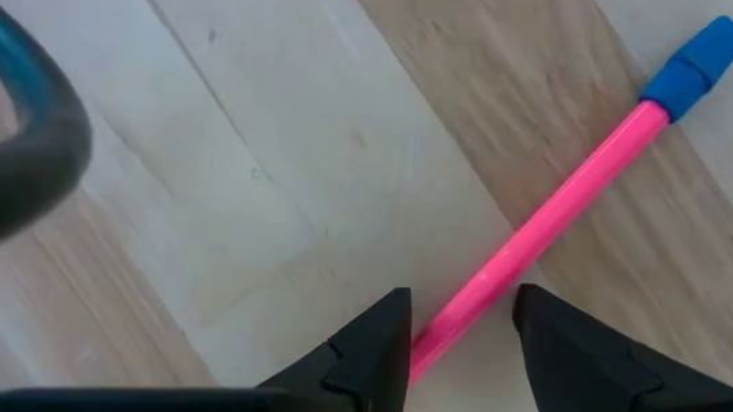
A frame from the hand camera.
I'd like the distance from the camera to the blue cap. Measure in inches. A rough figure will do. 4
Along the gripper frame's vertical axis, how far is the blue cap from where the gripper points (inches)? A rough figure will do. 2 up
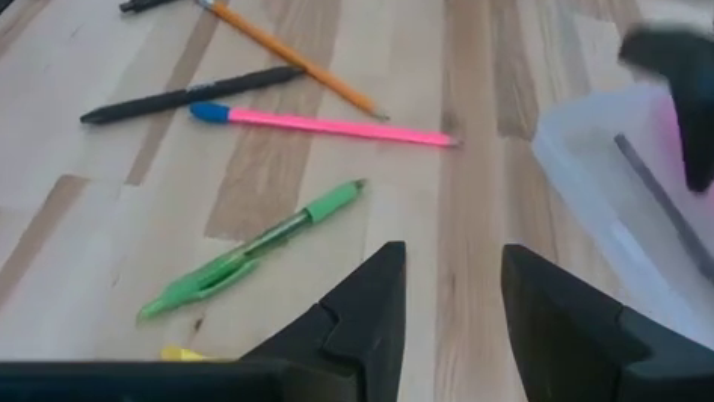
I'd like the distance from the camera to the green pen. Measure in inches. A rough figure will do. 10
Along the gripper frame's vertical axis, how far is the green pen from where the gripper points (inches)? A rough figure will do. 3 down
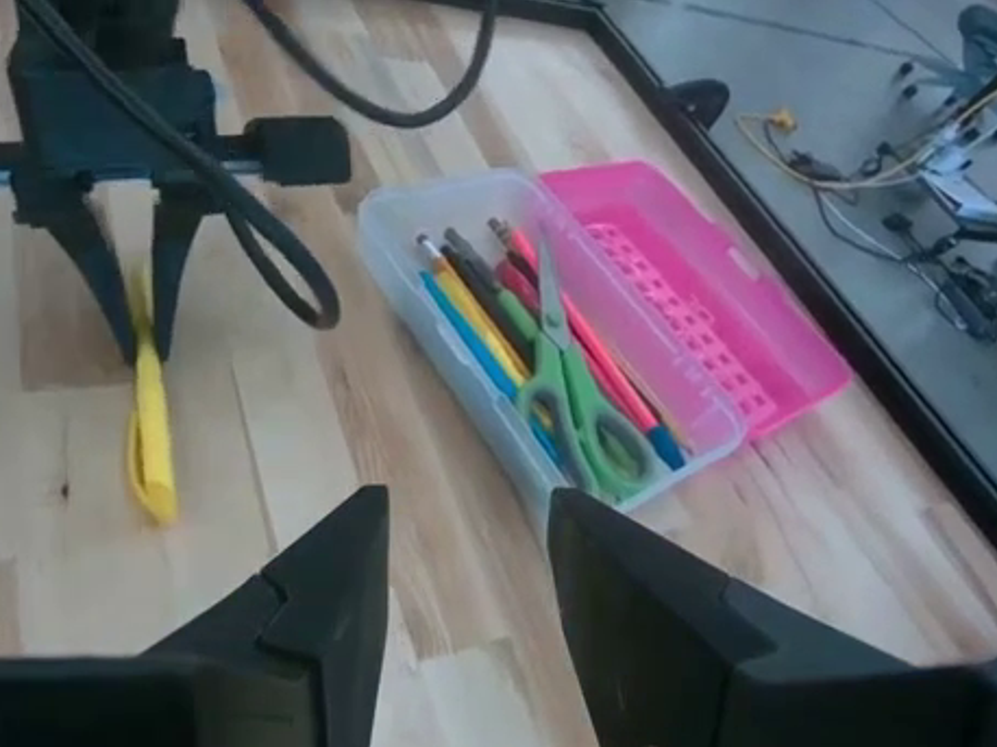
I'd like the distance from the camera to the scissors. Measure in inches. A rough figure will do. 14
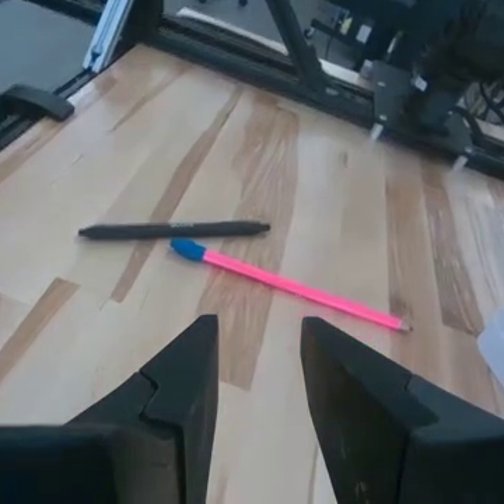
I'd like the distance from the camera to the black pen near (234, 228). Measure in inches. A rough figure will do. 14
